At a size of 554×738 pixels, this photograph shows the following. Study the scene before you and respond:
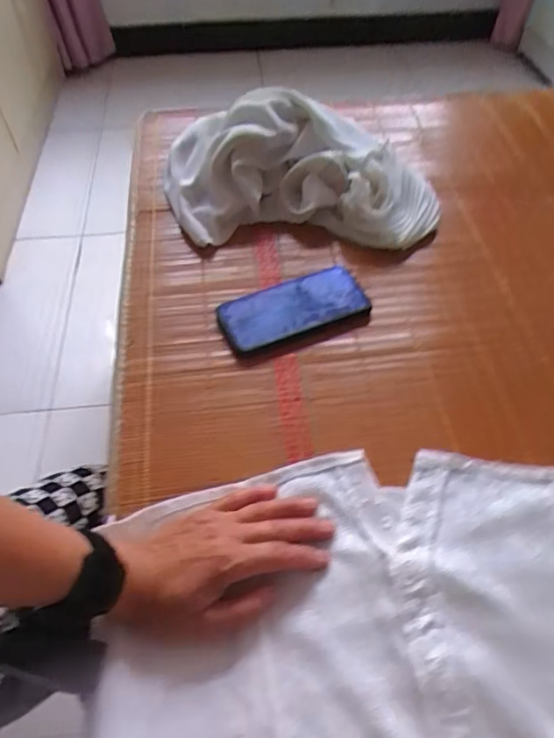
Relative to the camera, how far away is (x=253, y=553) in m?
0.396

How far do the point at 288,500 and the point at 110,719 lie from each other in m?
0.197

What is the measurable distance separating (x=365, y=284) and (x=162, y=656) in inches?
17.41

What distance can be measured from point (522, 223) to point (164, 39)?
188.4 cm

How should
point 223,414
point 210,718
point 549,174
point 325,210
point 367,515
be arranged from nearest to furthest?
point 210,718, point 367,515, point 223,414, point 325,210, point 549,174

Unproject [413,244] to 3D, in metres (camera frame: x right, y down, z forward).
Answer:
(0.171, -0.156, 0.669)

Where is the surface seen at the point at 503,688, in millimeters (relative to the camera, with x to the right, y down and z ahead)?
(155, 219, 365)

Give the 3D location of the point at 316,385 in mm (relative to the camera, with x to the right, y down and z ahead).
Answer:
(40, 16, 536)

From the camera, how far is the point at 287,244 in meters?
0.674

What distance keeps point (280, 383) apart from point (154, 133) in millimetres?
504

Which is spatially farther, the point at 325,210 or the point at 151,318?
the point at 325,210

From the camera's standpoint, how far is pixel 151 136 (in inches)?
32.06

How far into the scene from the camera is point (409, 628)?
0.387 meters

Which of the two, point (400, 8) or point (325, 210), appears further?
point (400, 8)

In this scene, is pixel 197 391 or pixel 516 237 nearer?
pixel 197 391

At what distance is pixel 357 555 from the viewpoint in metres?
0.425

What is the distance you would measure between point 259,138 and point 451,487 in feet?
1.598

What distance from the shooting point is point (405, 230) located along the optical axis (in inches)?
26.47

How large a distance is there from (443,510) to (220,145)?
0.520 m

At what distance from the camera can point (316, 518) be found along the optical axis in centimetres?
44.1

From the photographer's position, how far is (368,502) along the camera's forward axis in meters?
0.453

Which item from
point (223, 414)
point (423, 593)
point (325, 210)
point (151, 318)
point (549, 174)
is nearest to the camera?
point (423, 593)

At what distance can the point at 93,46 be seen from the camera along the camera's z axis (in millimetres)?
1889
